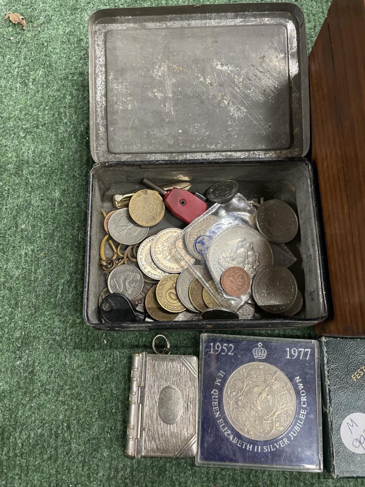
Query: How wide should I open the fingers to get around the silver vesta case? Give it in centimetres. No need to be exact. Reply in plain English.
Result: Approximately 3 centimeters.
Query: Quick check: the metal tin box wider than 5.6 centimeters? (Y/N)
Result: Y
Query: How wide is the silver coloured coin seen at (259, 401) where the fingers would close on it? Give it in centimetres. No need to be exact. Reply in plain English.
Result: Probably around 4 centimeters.
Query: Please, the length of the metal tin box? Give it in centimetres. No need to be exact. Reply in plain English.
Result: Roughly 17 centimeters.
